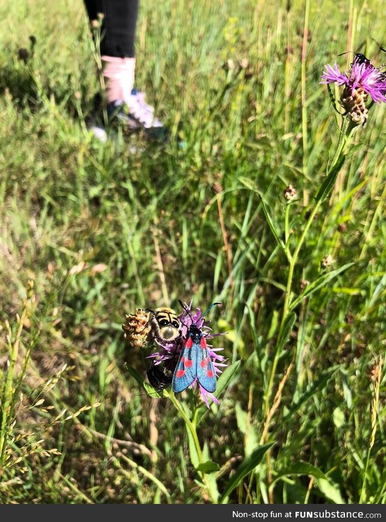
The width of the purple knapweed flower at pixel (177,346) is 4 centimeters.
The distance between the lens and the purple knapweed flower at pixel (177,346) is 26 centimeters.
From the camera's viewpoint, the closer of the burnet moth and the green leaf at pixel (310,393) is the burnet moth.
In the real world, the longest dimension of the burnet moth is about 3 centimeters.
